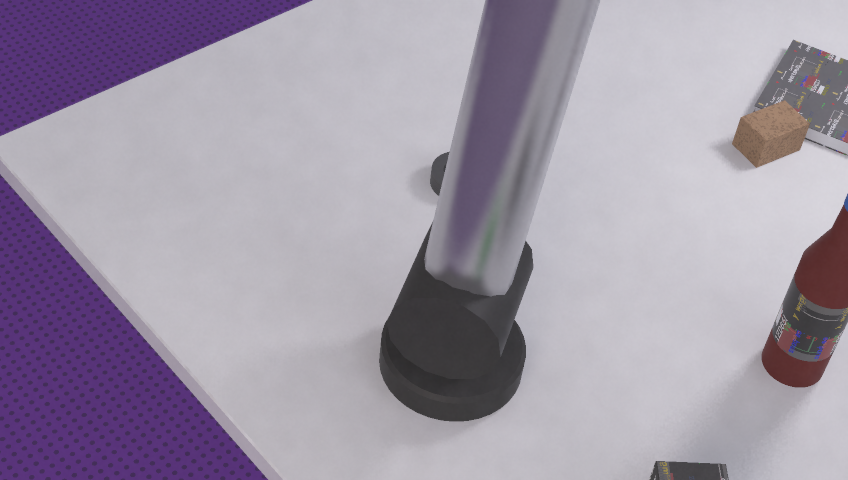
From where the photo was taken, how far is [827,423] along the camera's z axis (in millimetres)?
1316

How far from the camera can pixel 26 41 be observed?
2677 mm

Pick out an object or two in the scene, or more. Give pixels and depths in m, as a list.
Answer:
- box (770, 133): 1.524 m

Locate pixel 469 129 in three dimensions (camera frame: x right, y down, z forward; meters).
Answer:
(0.034, -0.083, 1.073)

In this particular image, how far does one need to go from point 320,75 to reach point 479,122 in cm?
56.1

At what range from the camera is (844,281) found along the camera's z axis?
1237mm

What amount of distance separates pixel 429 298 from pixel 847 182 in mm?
590

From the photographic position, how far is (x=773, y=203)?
59.45 inches

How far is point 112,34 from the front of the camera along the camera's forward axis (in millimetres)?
2712

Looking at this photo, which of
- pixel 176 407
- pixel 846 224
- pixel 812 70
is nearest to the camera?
pixel 846 224

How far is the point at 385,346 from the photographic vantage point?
1.290 meters

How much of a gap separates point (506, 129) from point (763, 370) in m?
0.450

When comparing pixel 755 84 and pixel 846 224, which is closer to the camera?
pixel 846 224

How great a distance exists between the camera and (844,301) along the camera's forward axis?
125.2cm

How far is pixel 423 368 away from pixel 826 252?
14.35 inches

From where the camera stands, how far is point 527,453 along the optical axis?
1.265m

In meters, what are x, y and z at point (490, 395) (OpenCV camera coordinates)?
(0.059, 0.138, 1.264)

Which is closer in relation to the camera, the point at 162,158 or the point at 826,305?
the point at 826,305
